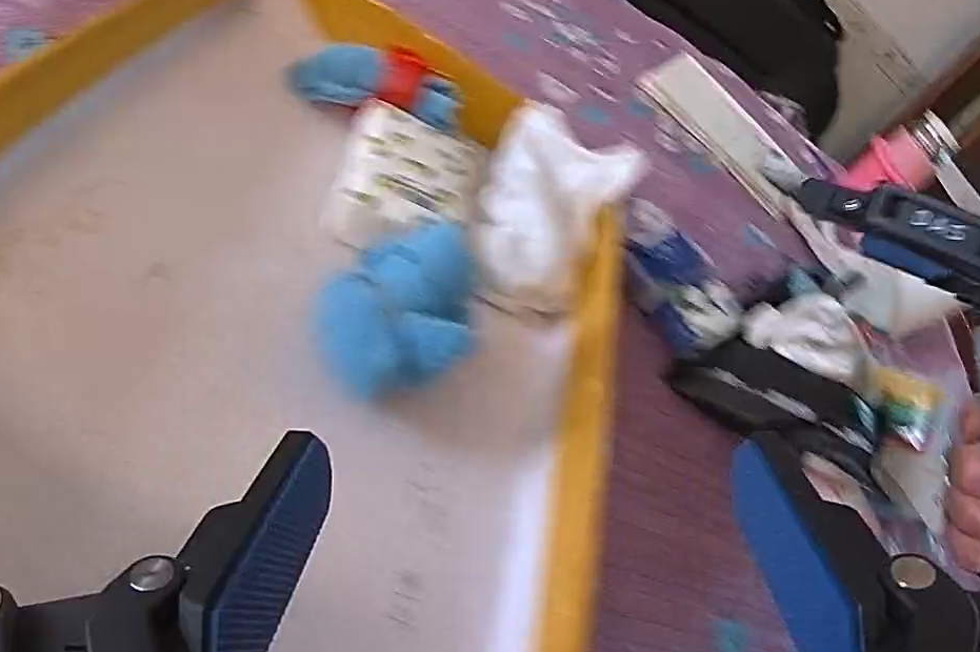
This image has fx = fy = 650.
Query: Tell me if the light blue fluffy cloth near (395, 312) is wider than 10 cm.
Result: no
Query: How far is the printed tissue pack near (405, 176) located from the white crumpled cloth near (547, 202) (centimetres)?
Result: 6.9 cm
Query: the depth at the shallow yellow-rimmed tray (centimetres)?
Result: 22.9 cm
